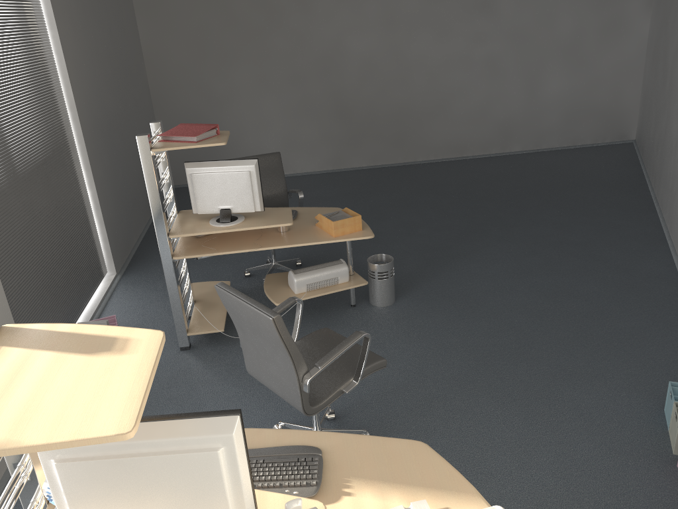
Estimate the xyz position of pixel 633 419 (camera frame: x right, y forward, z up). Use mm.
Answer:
(1632, 3248, -914)

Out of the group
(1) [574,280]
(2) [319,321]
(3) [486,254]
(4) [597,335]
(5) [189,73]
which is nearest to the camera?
(4) [597,335]

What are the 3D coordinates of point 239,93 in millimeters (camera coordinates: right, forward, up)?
(-1361, 8017, 2192)

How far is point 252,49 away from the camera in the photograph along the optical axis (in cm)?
782

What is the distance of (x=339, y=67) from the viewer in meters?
8.03

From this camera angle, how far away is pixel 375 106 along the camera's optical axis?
27.2 ft

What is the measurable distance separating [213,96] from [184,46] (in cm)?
72

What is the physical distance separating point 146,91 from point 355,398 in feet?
18.7

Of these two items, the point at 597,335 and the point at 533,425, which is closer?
the point at 533,425

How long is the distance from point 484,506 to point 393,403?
5.52 ft

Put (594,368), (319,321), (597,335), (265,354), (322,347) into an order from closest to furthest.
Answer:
1. (265,354)
2. (322,347)
3. (594,368)
4. (597,335)
5. (319,321)

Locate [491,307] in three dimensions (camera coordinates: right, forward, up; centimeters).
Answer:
(117, 452, -41)

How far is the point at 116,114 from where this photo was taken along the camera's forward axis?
20.1ft

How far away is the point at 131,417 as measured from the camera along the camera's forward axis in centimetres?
121

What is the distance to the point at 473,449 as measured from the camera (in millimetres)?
3124

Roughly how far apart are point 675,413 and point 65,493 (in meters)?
2.88

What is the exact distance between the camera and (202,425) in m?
1.45

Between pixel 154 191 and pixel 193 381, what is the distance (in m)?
1.27

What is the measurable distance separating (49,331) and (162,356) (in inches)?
108

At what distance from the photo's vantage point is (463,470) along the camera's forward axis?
2.99 metres

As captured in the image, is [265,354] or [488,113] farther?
[488,113]

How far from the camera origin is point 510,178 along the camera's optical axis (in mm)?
7616

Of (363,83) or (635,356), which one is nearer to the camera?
(635,356)
